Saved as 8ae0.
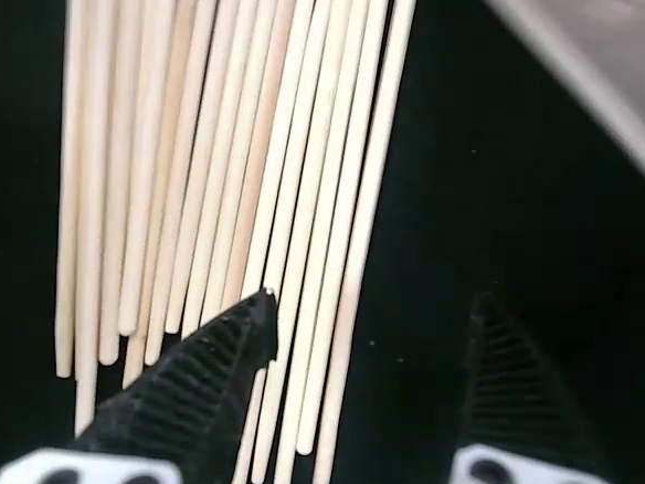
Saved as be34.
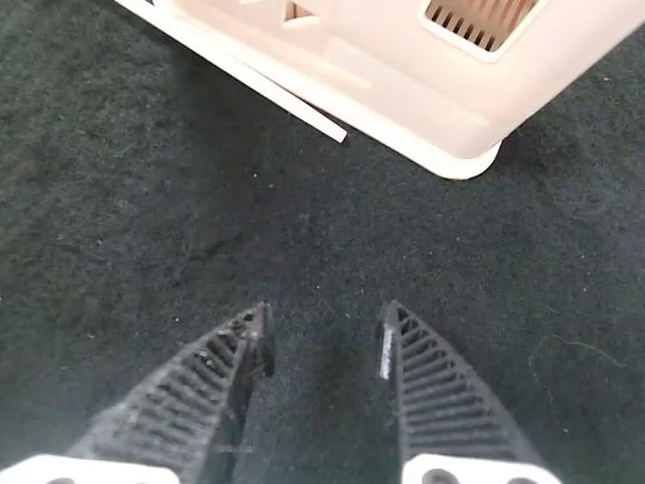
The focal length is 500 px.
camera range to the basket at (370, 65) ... 16 cm
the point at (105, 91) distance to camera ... 17 cm
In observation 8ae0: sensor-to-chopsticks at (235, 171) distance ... 15 cm
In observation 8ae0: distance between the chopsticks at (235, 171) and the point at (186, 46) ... 4 cm
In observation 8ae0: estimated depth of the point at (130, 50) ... 15 cm
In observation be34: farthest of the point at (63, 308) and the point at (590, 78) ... the point at (590, 78)
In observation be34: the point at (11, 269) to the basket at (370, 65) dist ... 13 cm
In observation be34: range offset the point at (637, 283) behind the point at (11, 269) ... 4 cm
